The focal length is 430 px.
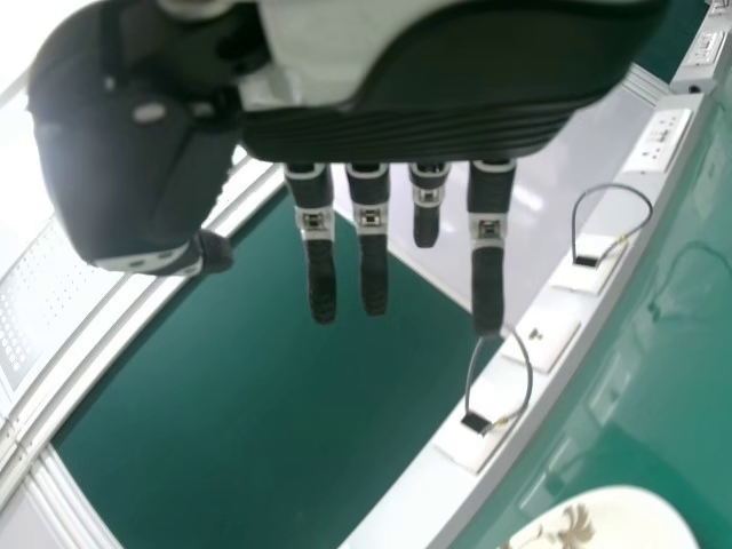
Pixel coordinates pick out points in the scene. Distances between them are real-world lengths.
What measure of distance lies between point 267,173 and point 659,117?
78.4 cm

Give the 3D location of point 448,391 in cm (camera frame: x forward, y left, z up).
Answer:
(60.8, -7.4, -18.1)

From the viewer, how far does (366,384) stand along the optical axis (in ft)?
2.02

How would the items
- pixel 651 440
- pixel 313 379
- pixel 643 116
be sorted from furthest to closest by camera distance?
pixel 643 116, pixel 313 379, pixel 651 440

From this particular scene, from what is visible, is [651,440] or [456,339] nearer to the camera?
[651,440]

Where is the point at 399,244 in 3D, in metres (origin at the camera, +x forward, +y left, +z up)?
(0.700, -0.003, 0.040)

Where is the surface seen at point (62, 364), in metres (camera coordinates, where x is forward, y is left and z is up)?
(0.606, 0.591, -0.169)

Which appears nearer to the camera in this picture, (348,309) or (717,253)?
(717,253)

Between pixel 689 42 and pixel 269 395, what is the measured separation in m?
1.39

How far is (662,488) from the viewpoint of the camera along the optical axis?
27.2cm

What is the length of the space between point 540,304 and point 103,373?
2.330 feet

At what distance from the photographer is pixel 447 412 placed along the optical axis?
23.38 inches

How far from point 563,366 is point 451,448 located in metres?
0.17

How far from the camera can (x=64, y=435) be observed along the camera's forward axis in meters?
0.56

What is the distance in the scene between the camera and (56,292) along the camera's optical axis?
2.141ft

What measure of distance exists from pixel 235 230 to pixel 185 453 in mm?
374

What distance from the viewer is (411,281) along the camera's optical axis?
676 mm

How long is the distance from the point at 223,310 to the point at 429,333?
330 mm

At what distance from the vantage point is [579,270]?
588mm

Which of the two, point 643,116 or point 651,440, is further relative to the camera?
point 643,116

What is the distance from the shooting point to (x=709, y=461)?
252 mm

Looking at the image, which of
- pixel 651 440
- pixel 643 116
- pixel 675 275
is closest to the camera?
pixel 651 440

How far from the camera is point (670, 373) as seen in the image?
1.170 ft
